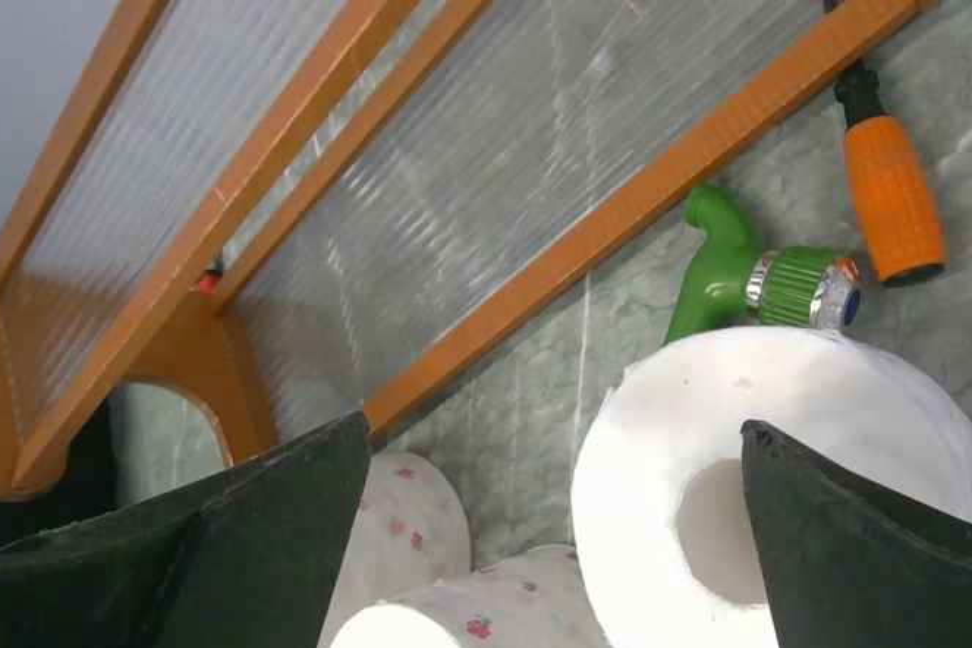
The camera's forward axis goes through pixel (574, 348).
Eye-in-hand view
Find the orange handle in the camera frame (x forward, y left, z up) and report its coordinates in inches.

(9.2, -4.6, 2.1)

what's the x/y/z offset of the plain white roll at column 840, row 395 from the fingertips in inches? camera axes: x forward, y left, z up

(0.3, -2.8, 0.3)

